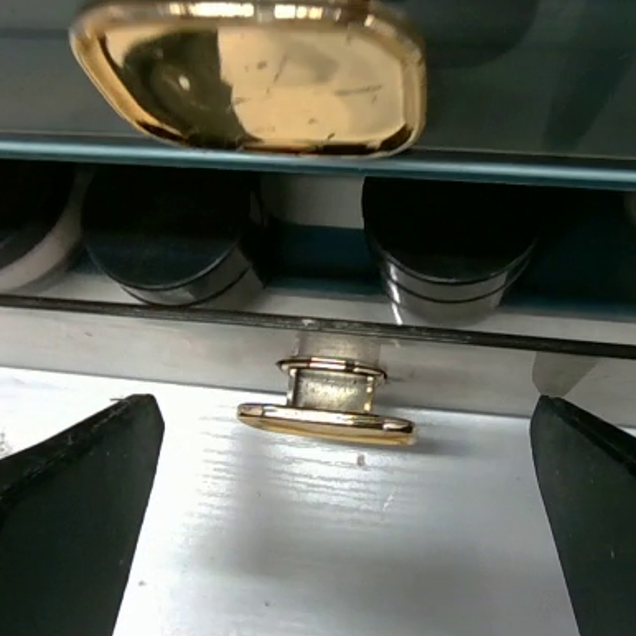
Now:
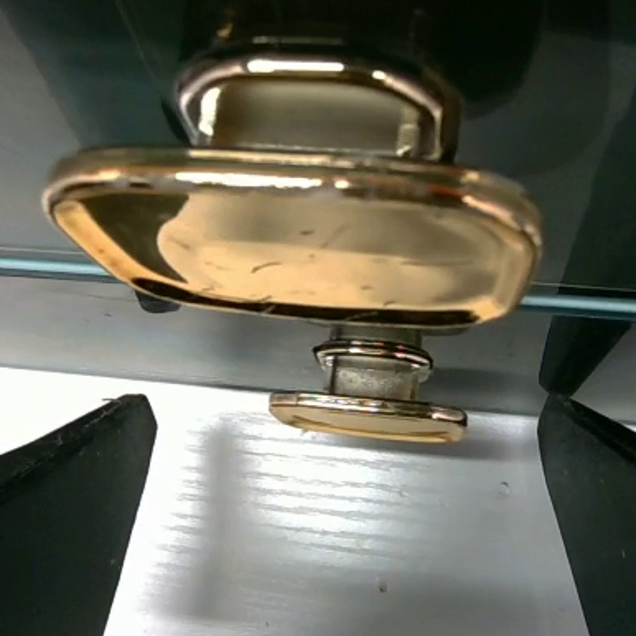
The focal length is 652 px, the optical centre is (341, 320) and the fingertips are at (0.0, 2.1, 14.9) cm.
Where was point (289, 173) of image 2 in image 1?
[243, 4]
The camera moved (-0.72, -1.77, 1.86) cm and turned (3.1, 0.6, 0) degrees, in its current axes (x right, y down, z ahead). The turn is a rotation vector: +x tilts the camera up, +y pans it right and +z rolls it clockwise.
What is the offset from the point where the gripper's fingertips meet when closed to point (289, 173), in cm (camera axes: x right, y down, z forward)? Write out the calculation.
Match in image 1: (243, 4)
Lens distortion: small
Corrected for the turn = (243, 4) rotated by (-3.1, -0.6, 0) degrees = (238, 46)
Parallax in y = 46 - 173 = -127 px
Pixels from centre = 46 - 320 = -274 px
Depth = (focal length * move down - pixels from centre * move ahead) / parallax = (652 * (-1.77) - (-274) * 1.86) / (-127) = (-1154.04 - (-509.64)) / (-127) = -644.4 / (-127) = 5.1 cm
Right of the camera = (x - centre x) * depth / focal length = (289 - 341) * 5.1 / 652 = -0.4 cm
Down from the camera = (y - centre y) * depth / focal length = (173 - 320) * 5.1 / 652 = -1.1 cm
Offset = (right, down, depth) - fingertips = (-0.4, -1.1, 5.1) - (0.0, 2.1, 14.9) = (-0.4, -3.2, -9.8) cm
Is that point where the fingertips would close? no
